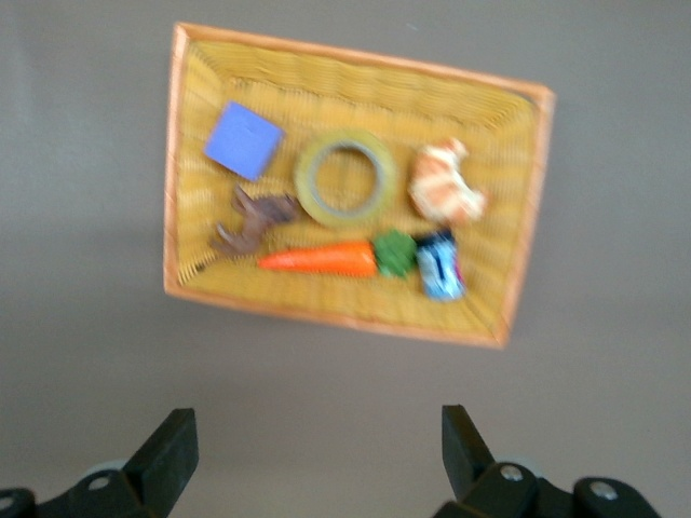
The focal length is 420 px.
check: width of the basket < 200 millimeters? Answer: no
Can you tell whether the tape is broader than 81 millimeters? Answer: yes
